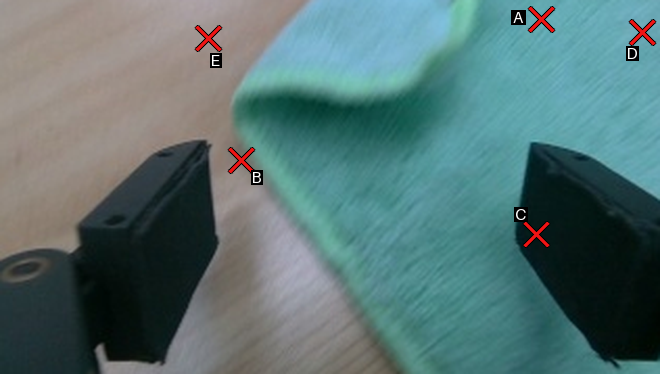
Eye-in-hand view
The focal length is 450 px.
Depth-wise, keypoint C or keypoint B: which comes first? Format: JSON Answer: {"answer": "keypoint C"}
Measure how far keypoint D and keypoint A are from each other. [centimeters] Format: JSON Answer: {"answer_cm": 2.6}
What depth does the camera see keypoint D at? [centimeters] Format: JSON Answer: {"answer_cm": 11.6}
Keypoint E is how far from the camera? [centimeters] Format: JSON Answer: {"answer_cm": 14.0}
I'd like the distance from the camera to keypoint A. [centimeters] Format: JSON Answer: {"answer_cm": 11.9}
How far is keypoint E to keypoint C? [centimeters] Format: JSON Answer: {"answer_cm": 10.9}
